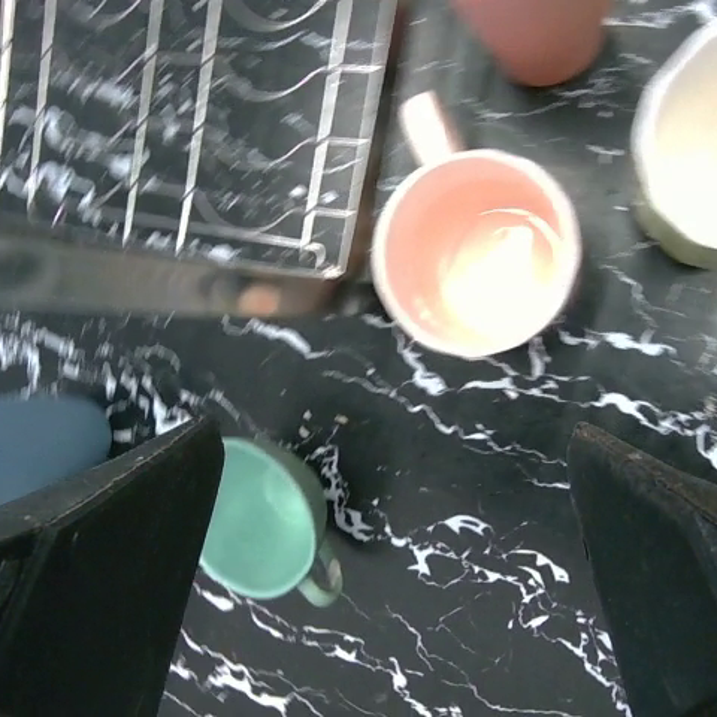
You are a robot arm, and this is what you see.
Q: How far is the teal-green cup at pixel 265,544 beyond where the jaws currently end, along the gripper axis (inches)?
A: About 2.7 in
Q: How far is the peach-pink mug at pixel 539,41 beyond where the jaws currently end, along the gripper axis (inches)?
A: About 7.3 in
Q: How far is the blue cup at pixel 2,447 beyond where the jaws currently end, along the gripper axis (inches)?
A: About 3.9 in
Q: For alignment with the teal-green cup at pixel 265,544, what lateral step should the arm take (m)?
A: 0.083 m left
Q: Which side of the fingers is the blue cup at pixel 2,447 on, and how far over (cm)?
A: 23.3 cm left
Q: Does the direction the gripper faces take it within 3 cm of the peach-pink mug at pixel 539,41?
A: No
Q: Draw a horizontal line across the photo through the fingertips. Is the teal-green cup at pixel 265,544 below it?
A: Yes
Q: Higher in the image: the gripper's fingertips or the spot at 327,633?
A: The gripper's fingertips
